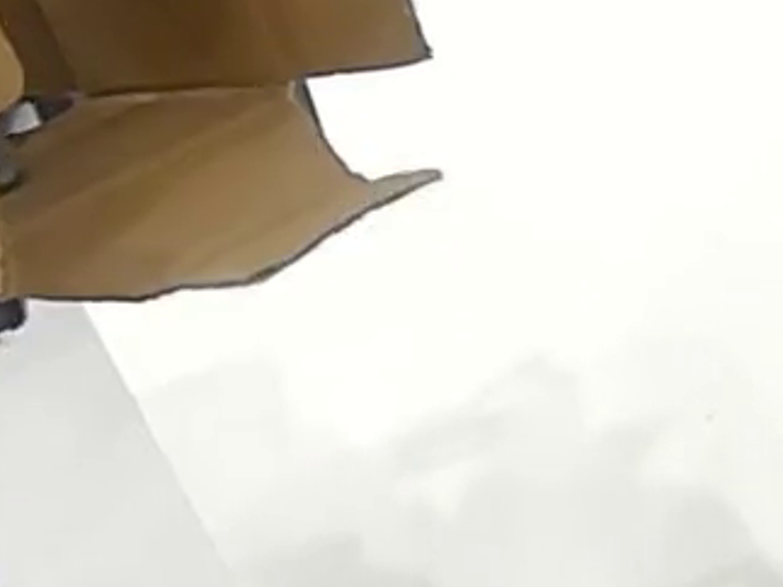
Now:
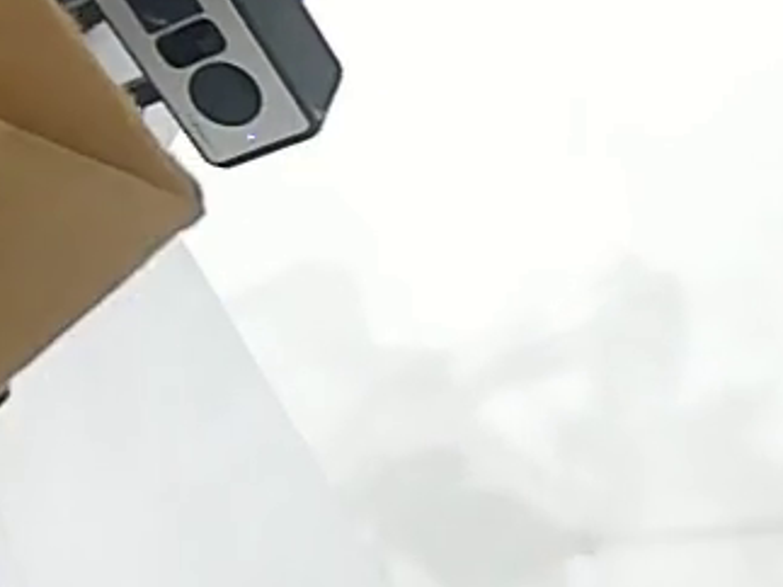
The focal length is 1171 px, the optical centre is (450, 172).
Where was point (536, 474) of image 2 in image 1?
[436, 557]
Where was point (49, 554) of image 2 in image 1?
out of view
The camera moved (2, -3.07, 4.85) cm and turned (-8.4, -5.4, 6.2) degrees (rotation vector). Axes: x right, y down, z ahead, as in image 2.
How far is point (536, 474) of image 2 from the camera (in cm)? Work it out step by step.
In image 1: (436, 557)
Lens distortion: small
Without the rotation = (436, 557) rotated by (8.4, 5.4, -6.2) degrees = (576, 369)
Shift in y = 369 − 474 = -105 px
Pixels from centre = 369 − 172 = 197 px
Depth = (focal length × move down − pixels from centre × move ahead) ÷ shift = (1171 × (-3.07) − 197 × 4.85) ÷ (-105) = (-3594.97 − 955.45) ÷ (-105) = -4550.42 ÷ (-105) = 43.3 cm
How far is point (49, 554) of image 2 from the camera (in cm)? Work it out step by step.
In image 1: out of view, so can't triangulate
Estimated depth ≈ 160.1 cm
